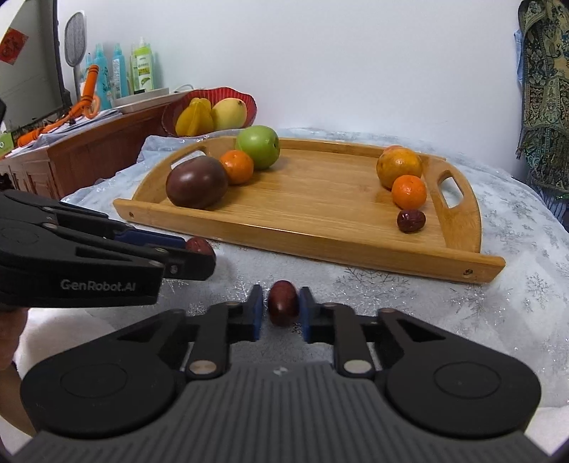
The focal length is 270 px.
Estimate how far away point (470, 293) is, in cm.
16.3
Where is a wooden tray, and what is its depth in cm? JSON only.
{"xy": [320, 204], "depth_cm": 26.2}
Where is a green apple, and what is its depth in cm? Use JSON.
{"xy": [258, 140], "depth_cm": 31.1}
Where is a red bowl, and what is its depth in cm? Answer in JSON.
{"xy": [173, 111], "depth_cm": 53.8}
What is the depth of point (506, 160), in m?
0.519
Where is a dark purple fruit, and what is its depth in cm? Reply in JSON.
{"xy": [196, 183], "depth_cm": 24.0}
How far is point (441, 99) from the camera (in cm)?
52.6
